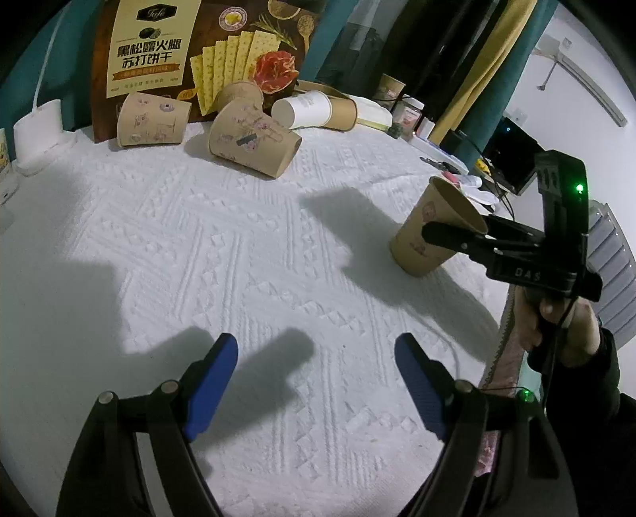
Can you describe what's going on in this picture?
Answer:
A hand holds a black gripper grasping a paper cup above a white textured cloth, with more cups lying on their sides and a cracker package behind them, while another gripper's two jaws reach in from the bottom.
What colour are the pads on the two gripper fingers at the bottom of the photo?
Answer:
The pads are dark blue.
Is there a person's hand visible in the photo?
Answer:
Yes, on the right side.
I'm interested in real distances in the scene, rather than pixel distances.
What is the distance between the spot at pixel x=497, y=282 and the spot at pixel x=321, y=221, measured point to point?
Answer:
Around 295 millimetres.
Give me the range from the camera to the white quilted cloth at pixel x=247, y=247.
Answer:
187 millimetres.
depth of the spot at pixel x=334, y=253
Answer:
Looks like 216 millimetres.
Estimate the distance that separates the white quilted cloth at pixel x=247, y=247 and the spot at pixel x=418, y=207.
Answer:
Straight line: 153 millimetres.
